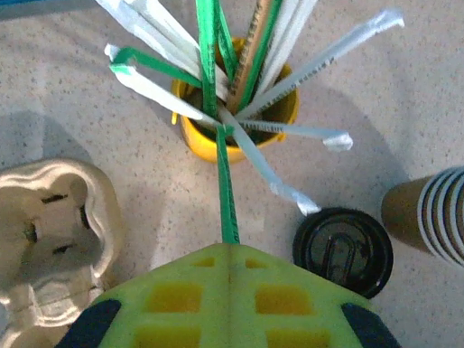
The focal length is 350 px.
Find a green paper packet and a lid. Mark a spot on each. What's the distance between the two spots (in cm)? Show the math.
Green paper packet: at (127, 53), depth ~ 19.7 cm
Lid: at (342, 245), depth ~ 35.0 cm
Difference in the image plane ~ 23.3 cm
Depth difference = 35.0 - 19.7 = 15.3 cm
Total distance = sqrt(difference in the image plane**2 + depth difference**2) = sqrt(23.3**2 + 15.3**2) = 27.9 cm
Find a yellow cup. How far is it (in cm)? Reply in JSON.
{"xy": [283, 111], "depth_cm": 29.7}
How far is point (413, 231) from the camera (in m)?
0.310
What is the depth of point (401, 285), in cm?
37.7
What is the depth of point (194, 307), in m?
0.071
